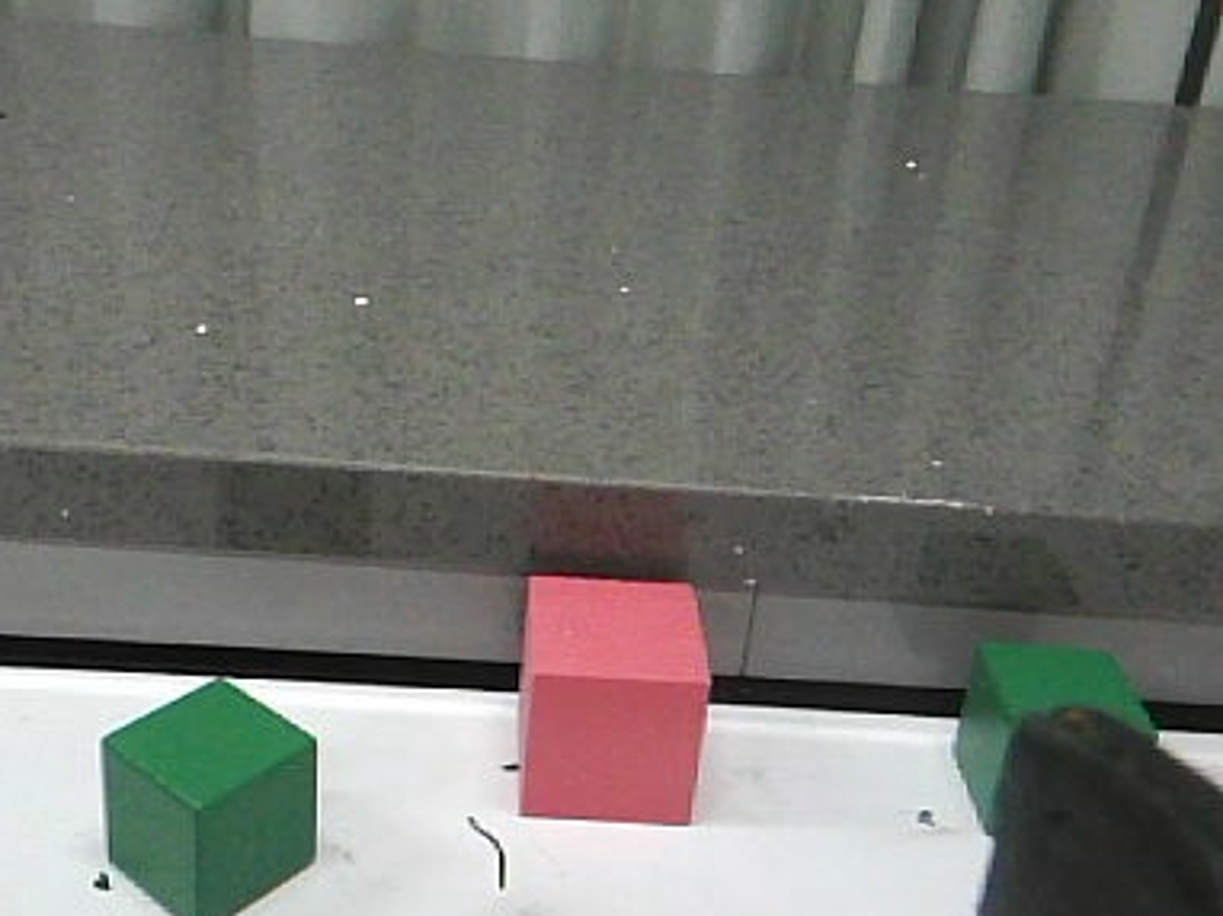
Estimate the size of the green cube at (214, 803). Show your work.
Physical span ≈ 7.4 cm
Edge pixels: (110, 856), (316, 752)
Span in the image = sqrt((316 - 110)^2 + (856 - 752)^2) = 231 px
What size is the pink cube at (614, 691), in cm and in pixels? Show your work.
Physical span ≈ 8.1 cm
Edge pixels: (607, 819), (620, 583)
Span in the image = sqrt((620 - 607)^2 + (819 - 583)^2) = 236 px
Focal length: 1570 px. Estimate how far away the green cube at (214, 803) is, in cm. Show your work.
Depth = focal length * physical span / span in the image = 1570 * 7.4 / 231 = 50.3 cm
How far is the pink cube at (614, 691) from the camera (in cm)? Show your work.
Depth = focal length * physical span / span in the image = 1570 * 8.1 / 236 = 53.9 cm
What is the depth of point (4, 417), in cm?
56.9
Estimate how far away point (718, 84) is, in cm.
108.8
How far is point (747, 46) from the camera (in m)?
1.123
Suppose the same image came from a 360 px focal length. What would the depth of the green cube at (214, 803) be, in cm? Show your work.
Depth = focal length * physical span / span in the image = 360 * 7.4 / 231 = 11.5 cm
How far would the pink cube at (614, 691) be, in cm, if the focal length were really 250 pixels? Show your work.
Depth = focal length * physical span / span in the image = 250 * 8.1 / 236 = 8.6 cm
